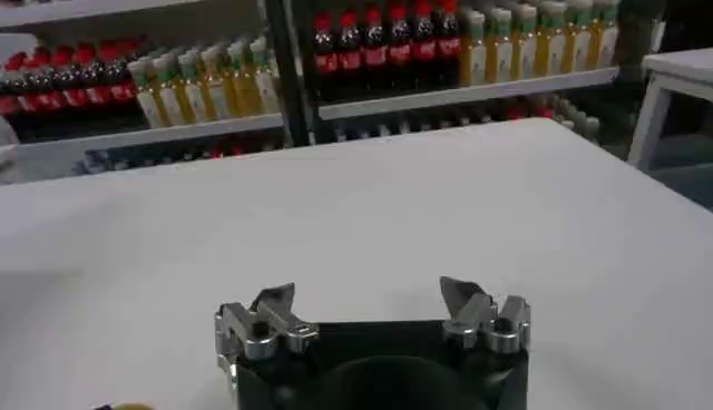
(1) the spot at (105, 234) further from lens than the spot at (402, 103)
Solution: No
(2) what depth is the spot at (264, 198) at
Report lengths in centimeters. Roughly is fine. Write numbers in words.
Solution: Fifty centimetres
(3) Say the depth of the spot at (426, 25). Report lengths in centimeters. Roughly is fine. Write numbers in words.
Solution: One hundred three centimetres
(4) Which is farther away in this picture, the spot at (559, 384) or the spot at (136, 163)?
Solution: The spot at (136, 163)
(5) What's the camera depth reading for the spot at (651, 230) in centimeters? Roughly is fine. Write numbers in words.
Solution: Thirty-five centimetres
(6) Distance from the spot at (264, 198) to the spot at (426, 25) in centimeters? Roughly is fine. Write numbers in words.
Solution: Eighty centimetres
(7) Estimate how far the spot at (559, 384) lies from the spot at (402, 103) in the physical scene. Report lengths in centimeters. Roughly is fine. Write numbers in words.
Solution: Ninety-eight centimetres
